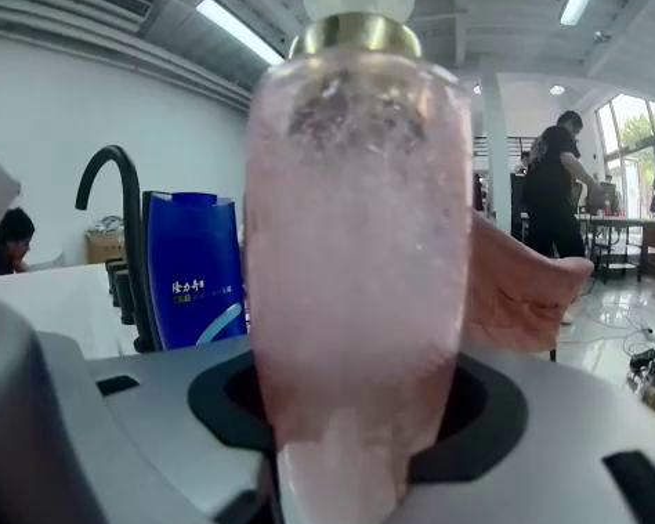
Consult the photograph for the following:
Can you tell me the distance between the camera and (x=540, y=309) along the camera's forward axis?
0.496 metres

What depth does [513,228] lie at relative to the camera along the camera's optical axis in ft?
6.455

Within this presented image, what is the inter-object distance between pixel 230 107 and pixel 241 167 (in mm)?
1055

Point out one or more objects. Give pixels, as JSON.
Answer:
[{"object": "pink bottle", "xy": [353, 248]}]

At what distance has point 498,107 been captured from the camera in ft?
5.194

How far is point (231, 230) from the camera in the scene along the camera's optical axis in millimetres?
126

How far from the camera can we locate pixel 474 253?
52.6 cm

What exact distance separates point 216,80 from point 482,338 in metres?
3.716

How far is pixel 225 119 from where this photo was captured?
2.817 metres

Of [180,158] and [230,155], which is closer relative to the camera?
[180,158]

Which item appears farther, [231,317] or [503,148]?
[503,148]

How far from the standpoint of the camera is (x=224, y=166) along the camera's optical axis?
300.8cm

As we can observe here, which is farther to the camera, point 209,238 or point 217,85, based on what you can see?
point 217,85

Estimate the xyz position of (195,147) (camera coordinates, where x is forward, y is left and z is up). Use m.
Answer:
(2.554, 1.974, 1.556)

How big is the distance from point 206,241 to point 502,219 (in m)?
2.721

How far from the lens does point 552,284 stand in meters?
0.447

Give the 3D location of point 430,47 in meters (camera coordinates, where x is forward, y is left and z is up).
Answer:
(1.553, -1.190, 2.630)

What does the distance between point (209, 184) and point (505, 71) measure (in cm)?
444.7
